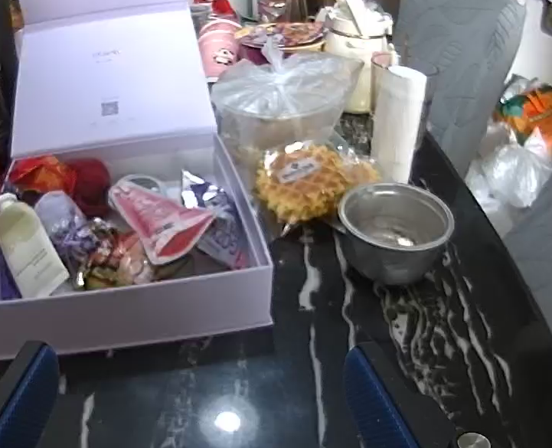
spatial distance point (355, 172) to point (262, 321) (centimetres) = 18.4
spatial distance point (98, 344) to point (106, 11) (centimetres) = 44.1
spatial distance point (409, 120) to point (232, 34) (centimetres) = 35.8
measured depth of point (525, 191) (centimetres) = 168.5
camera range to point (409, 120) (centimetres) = 46.7
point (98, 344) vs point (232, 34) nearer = point (98, 344)
